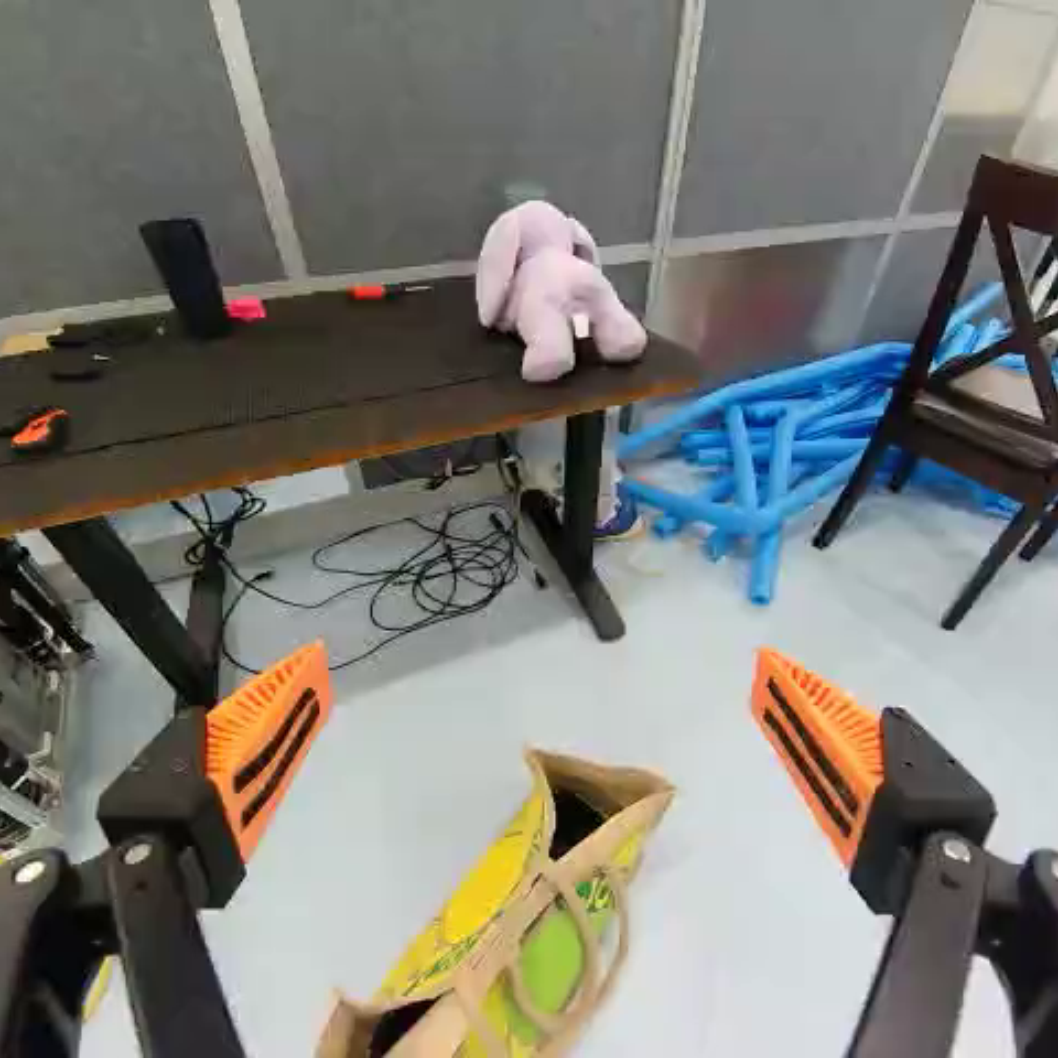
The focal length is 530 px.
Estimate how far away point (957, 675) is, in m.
1.160
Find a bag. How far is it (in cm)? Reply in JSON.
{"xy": [510, 970], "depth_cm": 59.1}
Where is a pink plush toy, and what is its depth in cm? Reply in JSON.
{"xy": [538, 276], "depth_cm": 74.7}
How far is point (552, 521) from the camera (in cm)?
143.4
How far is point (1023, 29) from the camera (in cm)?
126.4
